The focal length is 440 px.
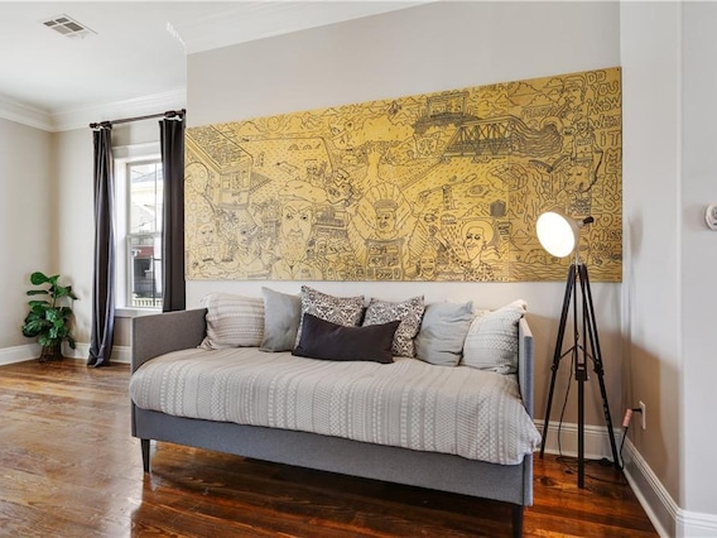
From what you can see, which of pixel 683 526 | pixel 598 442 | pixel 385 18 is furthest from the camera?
pixel 385 18

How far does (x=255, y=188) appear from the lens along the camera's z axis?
3.30 metres

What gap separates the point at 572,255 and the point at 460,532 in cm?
162

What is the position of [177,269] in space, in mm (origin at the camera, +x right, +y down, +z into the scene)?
(-1823, 7, 4365)

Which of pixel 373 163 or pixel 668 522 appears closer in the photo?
pixel 668 522

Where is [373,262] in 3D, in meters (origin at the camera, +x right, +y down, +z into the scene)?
(0.10, -0.05, 2.97)

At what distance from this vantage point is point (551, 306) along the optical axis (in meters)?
2.62

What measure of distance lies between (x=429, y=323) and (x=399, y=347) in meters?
0.22

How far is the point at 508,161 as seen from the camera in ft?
8.80

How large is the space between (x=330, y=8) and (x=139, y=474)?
10.2 ft

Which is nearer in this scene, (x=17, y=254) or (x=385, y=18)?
(x=385, y=18)

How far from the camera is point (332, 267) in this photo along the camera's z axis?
3.08 metres

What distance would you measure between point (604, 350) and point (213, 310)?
2326mm

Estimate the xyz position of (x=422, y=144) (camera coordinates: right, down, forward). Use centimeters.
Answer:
(41, -81, 285)

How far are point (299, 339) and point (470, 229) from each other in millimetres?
1250

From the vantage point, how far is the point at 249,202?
131 inches

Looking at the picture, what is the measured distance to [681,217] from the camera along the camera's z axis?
1670mm

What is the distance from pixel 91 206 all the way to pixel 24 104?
1342mm

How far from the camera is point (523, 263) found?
2.65 m

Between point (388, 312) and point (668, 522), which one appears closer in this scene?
point (668, 522)

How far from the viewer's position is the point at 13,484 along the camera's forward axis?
6.95ft

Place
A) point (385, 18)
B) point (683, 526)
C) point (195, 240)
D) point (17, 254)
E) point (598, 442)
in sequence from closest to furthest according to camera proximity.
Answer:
point (683, 526) < point (598, 442) < point (385, 18) < point (195, 240) < point (17, 254)

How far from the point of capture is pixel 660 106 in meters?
1.86
